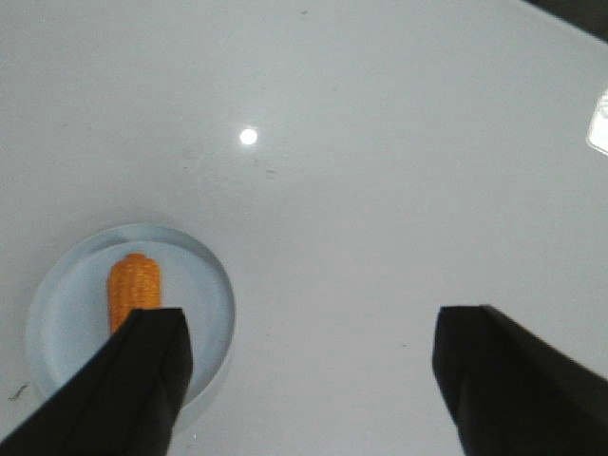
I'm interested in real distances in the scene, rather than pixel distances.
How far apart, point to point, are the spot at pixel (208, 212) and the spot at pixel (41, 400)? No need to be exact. Around 22 cm, point to point.
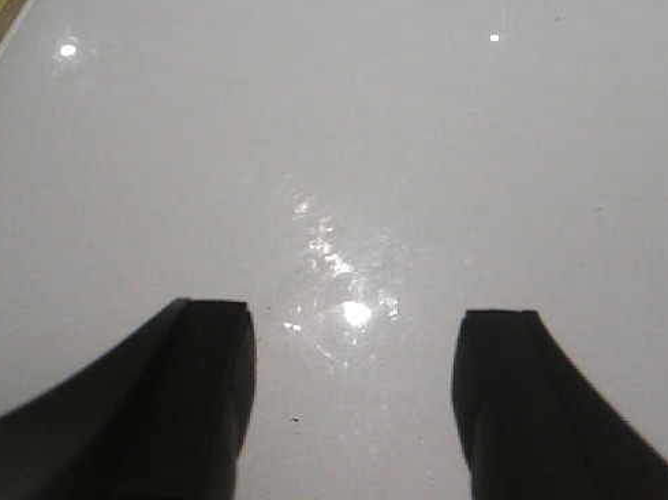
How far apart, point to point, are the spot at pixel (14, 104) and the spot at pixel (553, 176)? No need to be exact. Around 41 cm, point to point.
